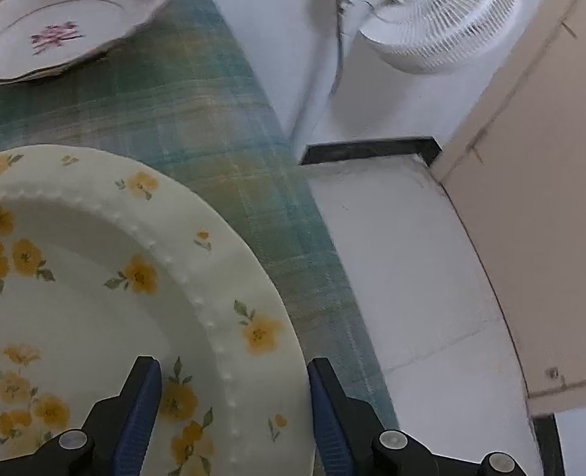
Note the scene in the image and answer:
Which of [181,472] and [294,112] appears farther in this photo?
[294,112]

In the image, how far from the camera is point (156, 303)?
4.56 inches

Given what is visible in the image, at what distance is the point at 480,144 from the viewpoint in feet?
3.376

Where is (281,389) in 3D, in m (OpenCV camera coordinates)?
(-0.002, 0.043, 0.103)

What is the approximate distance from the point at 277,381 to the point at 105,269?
0.230ft

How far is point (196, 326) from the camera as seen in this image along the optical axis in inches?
4.26

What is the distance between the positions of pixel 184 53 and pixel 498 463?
0.868 feet

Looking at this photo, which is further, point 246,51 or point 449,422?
point 449,422

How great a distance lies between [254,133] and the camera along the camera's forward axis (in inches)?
7.91

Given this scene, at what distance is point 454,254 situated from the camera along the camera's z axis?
111.5 centimetres

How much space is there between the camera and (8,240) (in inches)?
4.44

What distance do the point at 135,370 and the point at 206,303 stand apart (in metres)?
0.029

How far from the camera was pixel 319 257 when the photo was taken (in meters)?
0.173

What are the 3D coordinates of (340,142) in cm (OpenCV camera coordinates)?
(14.5, -28.2, 109.8)

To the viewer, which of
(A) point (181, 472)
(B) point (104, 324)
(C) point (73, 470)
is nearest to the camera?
(C) point (73, 470)

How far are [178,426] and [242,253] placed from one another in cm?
6.0

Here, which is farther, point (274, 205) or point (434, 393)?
point (434, 393)

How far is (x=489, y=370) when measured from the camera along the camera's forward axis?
963 mm

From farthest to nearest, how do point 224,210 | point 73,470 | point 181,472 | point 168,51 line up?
point 168,51 > point 224,210 > point 181,472 > point 73,470

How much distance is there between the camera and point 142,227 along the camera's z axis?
0.116 meters

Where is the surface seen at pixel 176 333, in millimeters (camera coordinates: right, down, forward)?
(-36, 30, 113)

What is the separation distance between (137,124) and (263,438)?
0.170 m

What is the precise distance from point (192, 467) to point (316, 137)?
3.320ft
